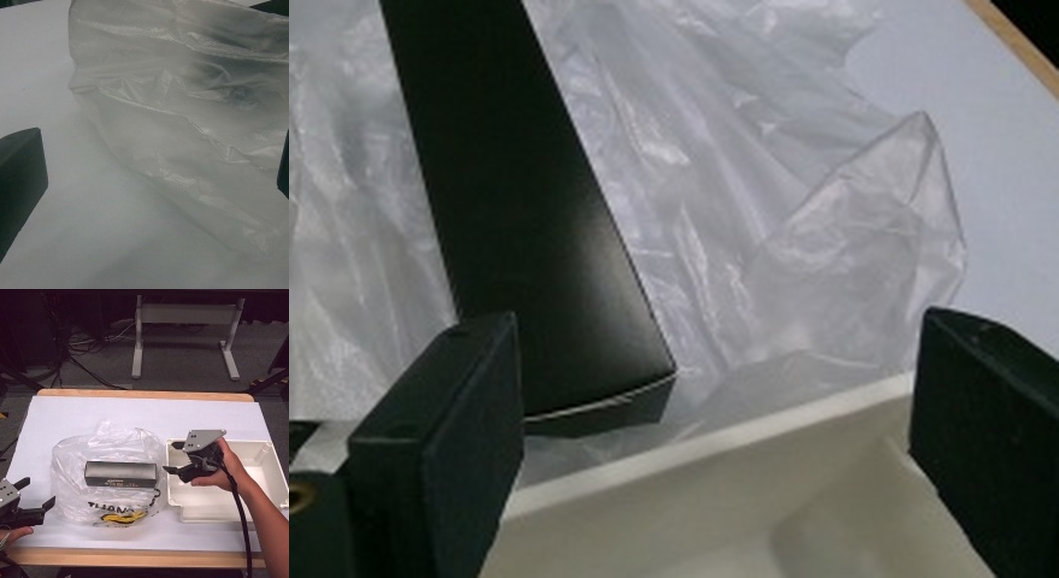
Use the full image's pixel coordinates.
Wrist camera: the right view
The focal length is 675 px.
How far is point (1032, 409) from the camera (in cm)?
7.3
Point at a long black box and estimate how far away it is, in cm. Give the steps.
Pixel: (519, 202)
Opposite edges: (436, 228), (587, 164)
Apparent size = √((587 - 436)² + (228 - 164)²) = 164 px
Real size ≈ 4.8 cm
Distance from the camera = focal length × real size / apparent size = 675 × 4.8 / 164 = 19.8 cm
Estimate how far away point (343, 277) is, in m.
0.215
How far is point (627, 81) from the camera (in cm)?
29.5
